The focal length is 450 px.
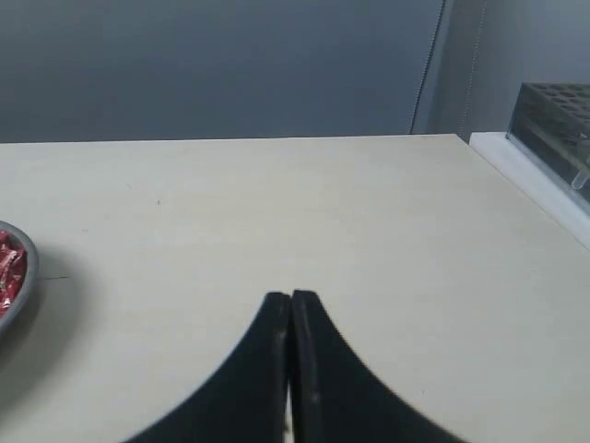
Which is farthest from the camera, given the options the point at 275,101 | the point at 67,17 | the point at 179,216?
the point at 275,101

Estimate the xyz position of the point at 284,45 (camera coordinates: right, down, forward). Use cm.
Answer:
(-1.7, -29.7, 86.5)

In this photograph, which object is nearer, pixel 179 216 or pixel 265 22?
pixel 179 216

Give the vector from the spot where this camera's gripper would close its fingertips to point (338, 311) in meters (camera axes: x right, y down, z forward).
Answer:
(0.039, 0.060, 0.264)

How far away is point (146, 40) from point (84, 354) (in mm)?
627

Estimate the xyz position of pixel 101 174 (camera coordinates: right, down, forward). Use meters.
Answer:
(-0.238, -0.034, 0.569)

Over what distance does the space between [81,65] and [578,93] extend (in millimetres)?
784

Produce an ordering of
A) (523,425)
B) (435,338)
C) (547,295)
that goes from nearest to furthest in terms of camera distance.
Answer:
(523,425), (435,338), (547,295)

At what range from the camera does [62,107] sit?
836 mm

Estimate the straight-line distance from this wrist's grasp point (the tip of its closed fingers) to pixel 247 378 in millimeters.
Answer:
45

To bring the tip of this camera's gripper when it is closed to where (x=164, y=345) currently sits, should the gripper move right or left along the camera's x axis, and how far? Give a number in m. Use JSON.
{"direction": "left", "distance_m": 0.097}

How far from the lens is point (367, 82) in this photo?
93.9cm

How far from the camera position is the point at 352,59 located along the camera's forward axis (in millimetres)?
908

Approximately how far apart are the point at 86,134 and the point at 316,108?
45.2cm

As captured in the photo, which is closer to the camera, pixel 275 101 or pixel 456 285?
pixel 456 285

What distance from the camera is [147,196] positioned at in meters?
0.528

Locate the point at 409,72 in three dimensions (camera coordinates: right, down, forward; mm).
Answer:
(242, -270, 950)

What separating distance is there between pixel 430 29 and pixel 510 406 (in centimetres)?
78.2

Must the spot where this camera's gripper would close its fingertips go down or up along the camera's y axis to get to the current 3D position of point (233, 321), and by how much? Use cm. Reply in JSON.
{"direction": "down", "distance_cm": 6.5}

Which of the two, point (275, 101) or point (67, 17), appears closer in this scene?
point (67, 17)

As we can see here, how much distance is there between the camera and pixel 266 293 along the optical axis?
39.9cm

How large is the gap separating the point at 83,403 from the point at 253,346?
27.6cm

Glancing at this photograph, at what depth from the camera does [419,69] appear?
95.2 centimetres

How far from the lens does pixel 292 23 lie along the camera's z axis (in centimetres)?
84.9

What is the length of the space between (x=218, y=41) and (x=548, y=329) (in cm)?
70.0

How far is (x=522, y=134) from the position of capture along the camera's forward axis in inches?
25.38

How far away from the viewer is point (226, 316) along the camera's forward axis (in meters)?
0.375
